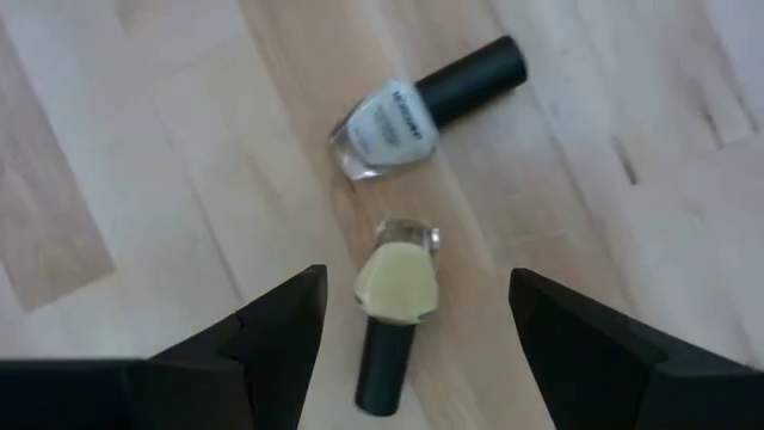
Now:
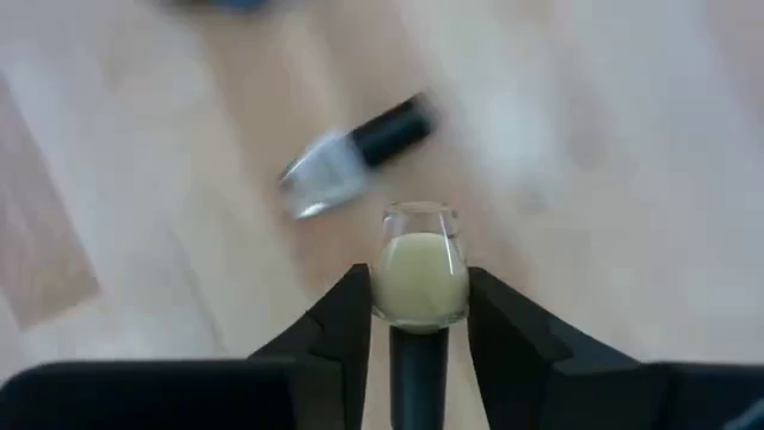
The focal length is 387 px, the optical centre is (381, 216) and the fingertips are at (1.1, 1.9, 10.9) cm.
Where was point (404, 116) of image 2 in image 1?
[498, 56]
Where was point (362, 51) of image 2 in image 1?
out of view
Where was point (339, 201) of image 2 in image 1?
[401, 164]
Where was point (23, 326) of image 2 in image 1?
[27, 309]
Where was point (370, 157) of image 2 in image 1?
[441, 112]
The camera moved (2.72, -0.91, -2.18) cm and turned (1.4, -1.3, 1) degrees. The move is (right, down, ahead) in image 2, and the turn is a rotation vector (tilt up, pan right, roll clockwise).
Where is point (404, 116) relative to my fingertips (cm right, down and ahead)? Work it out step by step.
Same point in image 1: (498, 56)
Lens distortion: small
With the camera's turn undone = (498, 56) rotated by (-1.4, 1.3, -1) degrees = (504, 64)
Disparity in x = 504 - 404 = 100 px
Pixels from centre = 504 - 381 = 123 px
Depth = (focal length × move right - pixels from centre × move ahead) / disparity = (387 × 2.72 - 123 × (-2.18)) / 100 = (1052.64 - (-268.14)) / 100 = 1320.78 / 100 = 13.2 cm
Right of the camera = (x - centre x) × depth / focal length = (404 - 381) × 13.2 / 387 = 0.8 cm
Down from the camera = (y - centre y) × depth / focal length = (116 - 216) × 13.2 / 387 = -3.4 cm
Offset = (right, down, depth) - fingertips = (0.8, -3.4, 13.2) - (1.1, 1.9, 10.9) = (-0.3, -5.3, 2.3) cm
Between the fingers? no
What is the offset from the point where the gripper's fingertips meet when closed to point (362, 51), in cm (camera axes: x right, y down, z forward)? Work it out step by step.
Same point in image 1: out of view, so can't triangulate
Depth by eye ≈ 15.6 cm
Right of the camera = (x - centre x) × depth / focal length = (362 - 381) × 15.6 / 387 = -0.8 cm
Down from the camera = (y - centre y) × depth / focal length = (51 - 216) × 15.6 / 387 = -6.7 cm
Offset = (right, down, depth) - fingertips = (-0.8, -6.7, 15.6) - (1.1, 1.9, 10.9) = (-1.9, -8.6, 4.7) cm
Between the fingers? no
